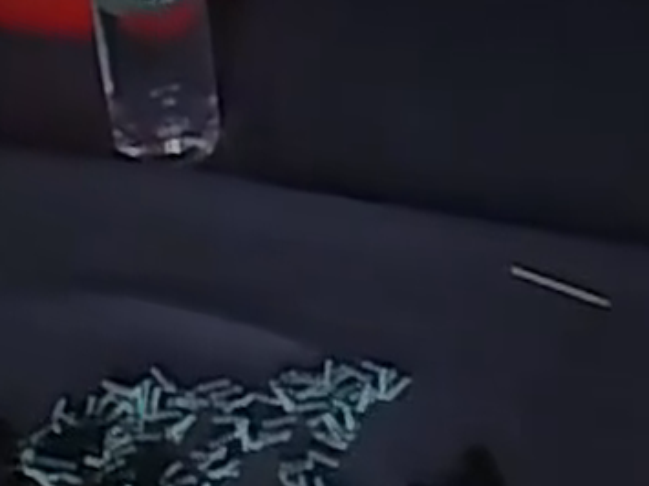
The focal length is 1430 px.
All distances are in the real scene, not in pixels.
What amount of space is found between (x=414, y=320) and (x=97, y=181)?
17.6 centimetres

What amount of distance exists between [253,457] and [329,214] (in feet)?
0.494

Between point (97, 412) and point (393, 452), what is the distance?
0.395ft

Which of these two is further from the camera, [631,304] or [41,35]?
[41,35]

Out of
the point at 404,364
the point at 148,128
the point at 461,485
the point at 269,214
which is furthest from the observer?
the point at 148,128

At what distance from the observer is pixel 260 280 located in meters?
0.637

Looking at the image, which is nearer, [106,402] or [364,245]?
[106,402]

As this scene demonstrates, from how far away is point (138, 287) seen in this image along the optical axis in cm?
64.9

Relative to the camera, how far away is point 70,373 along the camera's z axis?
0.597 meters

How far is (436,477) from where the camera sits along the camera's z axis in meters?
0.558

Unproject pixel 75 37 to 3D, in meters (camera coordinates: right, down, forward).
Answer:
(-0.142, -0.117, 0.807)

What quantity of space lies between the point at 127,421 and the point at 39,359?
0.053m

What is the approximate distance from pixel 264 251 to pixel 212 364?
0.069 m

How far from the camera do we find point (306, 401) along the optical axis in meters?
0.588

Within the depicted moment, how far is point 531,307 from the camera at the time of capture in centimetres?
63.7

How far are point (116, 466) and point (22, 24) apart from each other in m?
0.341

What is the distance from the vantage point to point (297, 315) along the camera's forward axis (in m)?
0.624

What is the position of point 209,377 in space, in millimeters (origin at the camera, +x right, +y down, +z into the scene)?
(-48, 56, 599)

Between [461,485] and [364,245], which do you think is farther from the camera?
[364,245]

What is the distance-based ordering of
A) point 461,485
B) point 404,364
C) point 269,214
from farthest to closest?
1. point 269,214
2. point 404,364
3. point 461,485

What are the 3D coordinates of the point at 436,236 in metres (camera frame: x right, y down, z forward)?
(0.051, -0.003, 0.661)

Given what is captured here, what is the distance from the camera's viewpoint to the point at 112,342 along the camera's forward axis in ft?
2.011

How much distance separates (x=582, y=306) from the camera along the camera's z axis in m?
0.638
